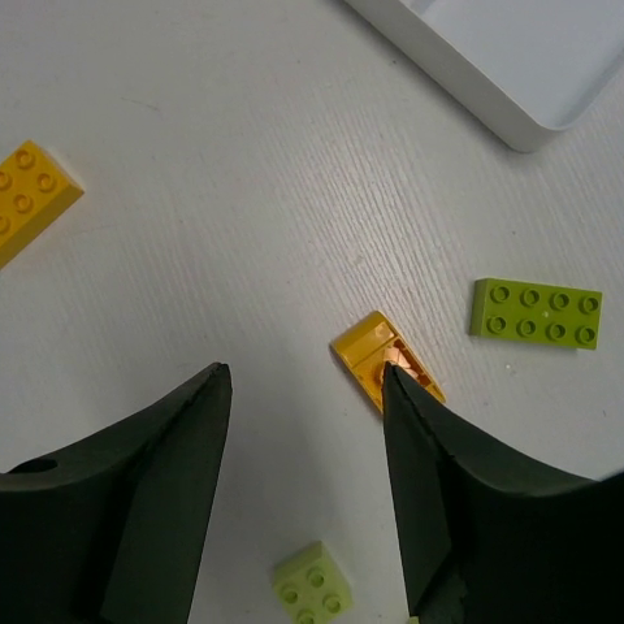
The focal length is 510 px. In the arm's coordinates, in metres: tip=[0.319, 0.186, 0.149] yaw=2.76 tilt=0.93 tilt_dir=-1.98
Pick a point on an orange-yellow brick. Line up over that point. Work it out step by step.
Orange-yellow brick: pixel (4, 213)
Where the gripper would land: (304, 359)
Error right in the picture ~ -0.156 m
Error up in the picture ~ 0.074 m
Picture right, in the arm's axes = (cos(yaw), sin(yaw)) = (cos(2.76), sin(2.76)) = (-0.928, 0.372)
Picture up, in the arm's axes = (-sin(yaw), cos(yaw)) = (-0.372, -0.928)
Move = error right * picture right + error up * picture up = -0.156 * (-0.928, 0.372) + 0.074 * (-0.372, -0.928) = (0.117, -0.127) m
Goal = tip + move = (0.319, 0.186) + (0.117, -0.127) = (0.436, 0.059) m
Distance to move = sqrt(0.117**2 + (-0.127)**2) = 0.173 m
Already lined up (within 0.02 m)? 0.173 >= 0.02, so no
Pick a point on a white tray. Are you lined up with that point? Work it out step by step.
White tray: pixel (527, 64)
Where the gripper would land: (304, 359)
Error right in the picture ~ 0.124 m
Error up in the picture ~ 0.168 m
Picture right, in the arm's axes = (cos(yaw), sin(yaw)) = (cos(2.76), sin(2.76)) = (-0.928, 0.372)
Picture up, in the arm's axes = (-sin(yaw), cos(yaw)) = (-0.372, -0.928)
Move = error right * picture right + error up * picture up = 0.124 * (-0.928, 0.372) + 0.168 * (-0.372, -0.928) = (-0.178, -0.110) m
Goal = tip + move = (0.319, 0.186) + (-0.178, -0.110) = (0.141, 0.076) m
Distance to move = sqrt((-0.178)**2 + (-0.110)**2) = 0.209 m
Lined up (within 0.02 m)? 0.209 >= 0.02, so no
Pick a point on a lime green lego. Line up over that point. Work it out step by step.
Lime green lego: pixel (512, 311)
Where the gripper would land: (304, 359)
Error right in the picture ~ 0.110 m
Error up in the picture ~ 0.027 m
Picture right, in the arm's axes = (cos(yaw), sin(yaw)) = (cos(2.76), sin(2.76)) = (-0.928, 0.372)
Picture up, in the arm's axes = (-sin(yaw), cos(yaw)) = (-0.372, -0.928)
Move = error right * picture right + error up * picture up = 0.110 * (-0.928, 0.372) + 0.027 * (-0.372, -0.928) = (-0.112, 0.016) m
Goal = tip + move = (0.319, 0.186) + (-0.112, 0.016) = (0.207, 0.202) m
Distance to move = sqrt((-0.112)**2 + 0.016**2) = 0.113 m
Already lined up (within 0.02 m)? 0.113 >= 0.02, so no
